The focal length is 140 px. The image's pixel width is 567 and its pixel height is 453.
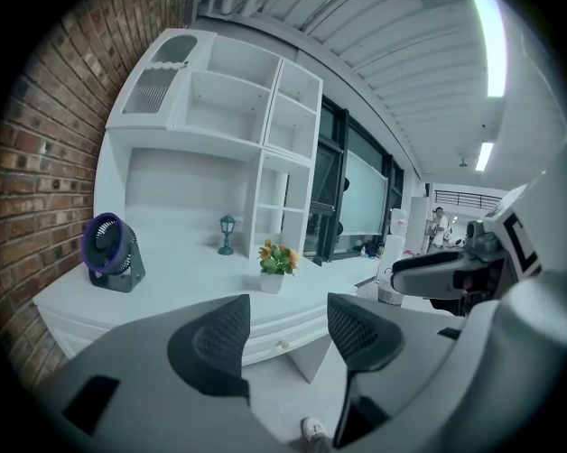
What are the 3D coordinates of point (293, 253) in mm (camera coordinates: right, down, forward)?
(29, 74, 374)

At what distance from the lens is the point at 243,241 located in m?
0.751

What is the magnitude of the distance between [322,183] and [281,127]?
3.280 ft

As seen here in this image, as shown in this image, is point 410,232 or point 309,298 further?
point 410,232

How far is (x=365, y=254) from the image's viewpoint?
2.158m

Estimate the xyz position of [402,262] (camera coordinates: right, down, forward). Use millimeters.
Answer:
(175, 53, 160)

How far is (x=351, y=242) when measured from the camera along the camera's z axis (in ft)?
7.315

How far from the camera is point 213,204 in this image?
2.564 feet

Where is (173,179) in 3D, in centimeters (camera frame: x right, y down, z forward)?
(-62.7, -27.1, 64.6)

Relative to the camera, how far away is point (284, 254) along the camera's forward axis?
1.133 ft

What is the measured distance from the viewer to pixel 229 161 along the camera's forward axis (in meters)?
0.780

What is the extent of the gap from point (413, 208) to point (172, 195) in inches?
170.83

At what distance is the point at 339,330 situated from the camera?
0.244 ft

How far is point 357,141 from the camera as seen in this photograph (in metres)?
1.879

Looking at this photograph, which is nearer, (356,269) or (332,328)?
(332,328)

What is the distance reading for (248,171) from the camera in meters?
0.848

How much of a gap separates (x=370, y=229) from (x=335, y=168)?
147.5cm

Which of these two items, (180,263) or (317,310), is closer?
(317,310)

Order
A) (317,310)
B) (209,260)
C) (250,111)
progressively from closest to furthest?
(317,310) < (209,260) < (250,111)

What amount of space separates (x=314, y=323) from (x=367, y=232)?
2.416 meters

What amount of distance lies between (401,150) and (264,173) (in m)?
3.090

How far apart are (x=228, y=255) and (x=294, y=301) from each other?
405 mm

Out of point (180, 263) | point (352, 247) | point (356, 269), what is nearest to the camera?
point (180, 263)
